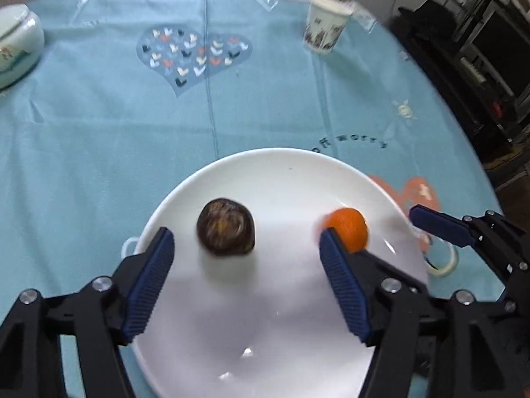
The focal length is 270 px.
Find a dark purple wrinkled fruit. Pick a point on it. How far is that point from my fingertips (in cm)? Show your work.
Where the fingertips would meet: at (245, 231), depth: about 13.1 cm
Dark purple wrinkled fruit: at (224, 224), depth: about 19.6 cm
Forward = object depth - fingertip depth = 19.6 - 13.1 = 6.5 cm
Right of the fingertips: about -1.5 cm
Down from the fingertips: about 1.2 cm
Straight-line distance = sqrt(forward^2 + right^2 + down^2) = sqrt(6.5^2 + (-1.5)^2 + 1.2^2) = 6.8 cm
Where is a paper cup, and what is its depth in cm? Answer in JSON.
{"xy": [328, 17], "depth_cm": 35.6}
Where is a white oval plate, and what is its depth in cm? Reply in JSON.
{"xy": [246, 345], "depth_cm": 17.2}
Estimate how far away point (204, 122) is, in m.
0.287
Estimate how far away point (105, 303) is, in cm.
6.6
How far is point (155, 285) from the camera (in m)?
0.090
